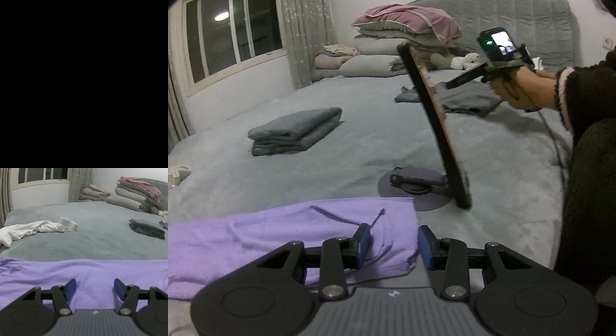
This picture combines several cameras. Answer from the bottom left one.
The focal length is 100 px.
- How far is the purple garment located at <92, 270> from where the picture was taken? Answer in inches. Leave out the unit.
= 7.5
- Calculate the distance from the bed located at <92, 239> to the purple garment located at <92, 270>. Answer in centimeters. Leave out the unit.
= 16.4
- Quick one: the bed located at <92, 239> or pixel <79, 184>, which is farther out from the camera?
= pixel <79, 184>
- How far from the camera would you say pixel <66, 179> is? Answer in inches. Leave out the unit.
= 87.8
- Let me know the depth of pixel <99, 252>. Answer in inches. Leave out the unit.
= 10.7
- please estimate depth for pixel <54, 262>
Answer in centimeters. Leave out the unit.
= 19.9
